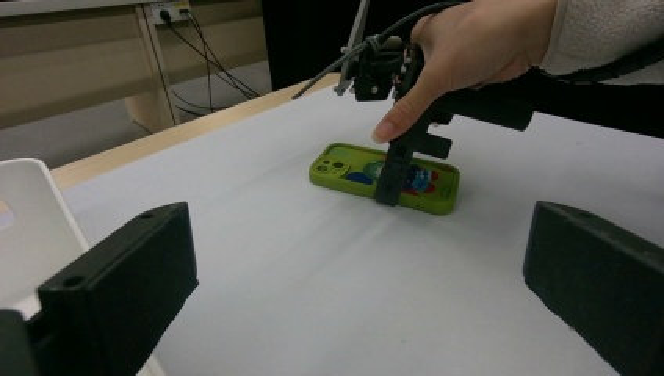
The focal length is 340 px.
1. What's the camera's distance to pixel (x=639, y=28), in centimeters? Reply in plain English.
From where the picture was taken, pixel (x=639, y=28) is about 19.1 centimeters away.
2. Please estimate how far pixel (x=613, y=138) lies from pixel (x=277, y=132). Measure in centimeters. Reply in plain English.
Pixel (x=613, y=138) and pixel (x=277, y=132) sit about 44.3 centimeters from each other.
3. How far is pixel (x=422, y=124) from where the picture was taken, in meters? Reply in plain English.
The camera sees pixel (x=422, y=124) at a depth of 0.273 meters.
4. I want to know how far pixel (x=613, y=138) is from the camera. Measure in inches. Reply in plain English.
The range from the camera to pixel (x=613, y=138) is 17.4 inches.
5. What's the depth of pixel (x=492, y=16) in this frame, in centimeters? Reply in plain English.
The depth of pixel (x=492, y=16) is 21.9 centimeters.
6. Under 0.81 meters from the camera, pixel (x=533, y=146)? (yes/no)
yes
